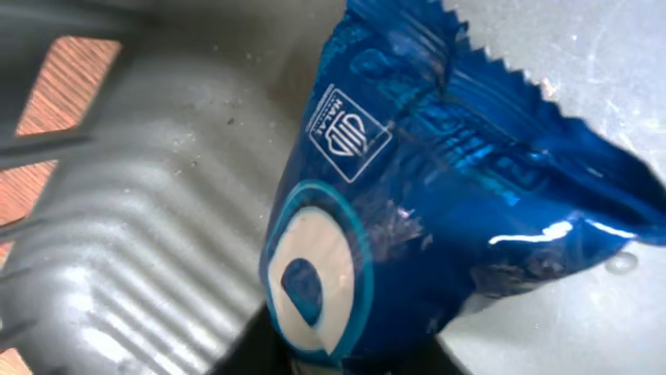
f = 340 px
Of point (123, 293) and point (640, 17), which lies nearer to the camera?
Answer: Point (640, 17)
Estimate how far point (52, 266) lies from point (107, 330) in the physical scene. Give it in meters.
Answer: About 0.038 metres
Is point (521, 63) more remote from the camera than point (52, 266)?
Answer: No
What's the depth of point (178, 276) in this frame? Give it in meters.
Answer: About 0.118 metres
